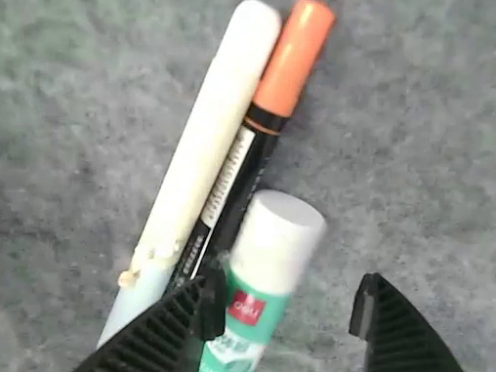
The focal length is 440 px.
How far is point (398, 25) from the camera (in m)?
0.11
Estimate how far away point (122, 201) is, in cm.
12.5
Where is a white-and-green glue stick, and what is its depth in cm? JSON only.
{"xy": [257, 302], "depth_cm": 11.8}
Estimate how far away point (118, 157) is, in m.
0.12
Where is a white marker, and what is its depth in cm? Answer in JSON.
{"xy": [207, 144], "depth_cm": 10.9}
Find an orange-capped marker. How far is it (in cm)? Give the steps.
Position in the image: (279, 66)
Opposite edges: (269, 111), (318, 1)
Apparent size = √((318 - 269)² + (111 - 1)²) = 120 px
True size ≈ 2.6 cm
Depth = focal length · true size / apparent size = 440 · 2.6 / 120 = 9.5 cm
